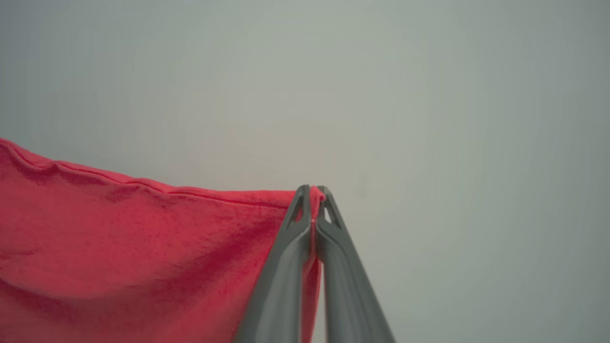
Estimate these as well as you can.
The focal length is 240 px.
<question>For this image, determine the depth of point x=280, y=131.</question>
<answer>32.1 cm.</answer>
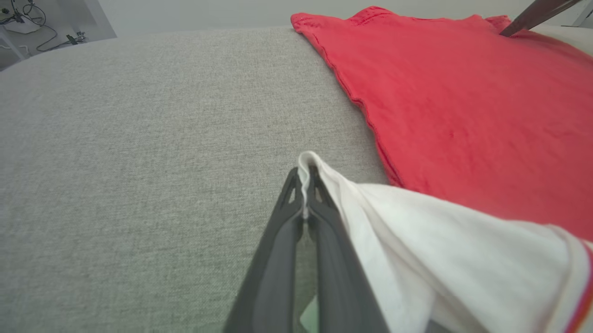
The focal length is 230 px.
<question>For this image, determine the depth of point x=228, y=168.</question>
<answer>13.7 cm.</answer>
